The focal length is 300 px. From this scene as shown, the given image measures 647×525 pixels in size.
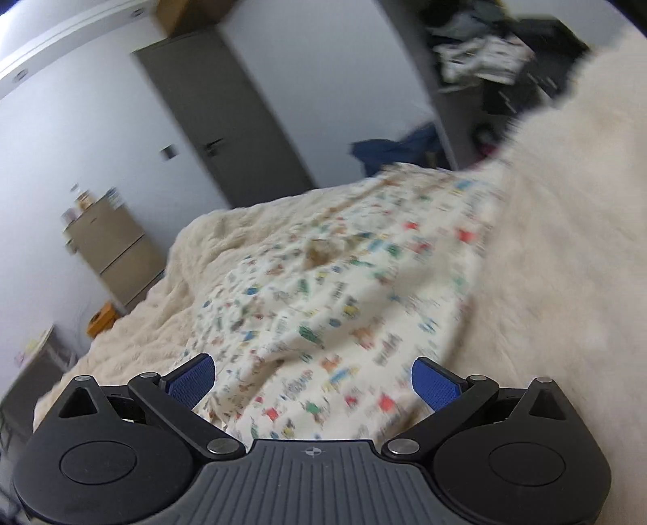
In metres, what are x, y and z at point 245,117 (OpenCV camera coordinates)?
(-0.640, -1.591, 2.448)

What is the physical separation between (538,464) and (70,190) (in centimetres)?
255.0

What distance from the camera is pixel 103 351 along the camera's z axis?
100.2 centimetres

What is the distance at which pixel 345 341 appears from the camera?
226 mm

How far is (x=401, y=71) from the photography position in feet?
5.08

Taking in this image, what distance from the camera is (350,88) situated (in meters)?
1.90

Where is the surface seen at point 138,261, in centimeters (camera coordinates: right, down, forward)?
(-105.3, -17.0, 160.4)

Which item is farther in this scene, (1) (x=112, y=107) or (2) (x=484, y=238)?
(1) (x=112, y=107)

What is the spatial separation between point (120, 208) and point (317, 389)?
1806 millimetres

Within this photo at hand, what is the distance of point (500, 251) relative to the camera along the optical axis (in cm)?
14.7

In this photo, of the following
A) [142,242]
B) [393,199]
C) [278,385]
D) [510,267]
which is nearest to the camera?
[510,267]

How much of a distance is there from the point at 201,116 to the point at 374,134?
1479 millimetres

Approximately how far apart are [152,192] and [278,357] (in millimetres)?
2306

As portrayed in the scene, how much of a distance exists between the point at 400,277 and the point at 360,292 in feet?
0.11

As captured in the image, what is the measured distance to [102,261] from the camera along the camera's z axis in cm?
145.2

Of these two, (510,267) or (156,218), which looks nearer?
(510,267)

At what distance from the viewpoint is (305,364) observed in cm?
25.0

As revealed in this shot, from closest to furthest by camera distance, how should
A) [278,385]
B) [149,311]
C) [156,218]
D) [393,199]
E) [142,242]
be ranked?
[278,385]
[393,199]
[149,311]
[142,242]
[156,218]

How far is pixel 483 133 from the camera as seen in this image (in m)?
1.38

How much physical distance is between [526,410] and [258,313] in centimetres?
32.6

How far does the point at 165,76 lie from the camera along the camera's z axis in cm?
194.5

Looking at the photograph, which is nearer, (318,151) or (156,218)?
(156,218)

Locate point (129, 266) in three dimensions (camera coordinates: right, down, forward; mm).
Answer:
(-1098, -136, 1571)
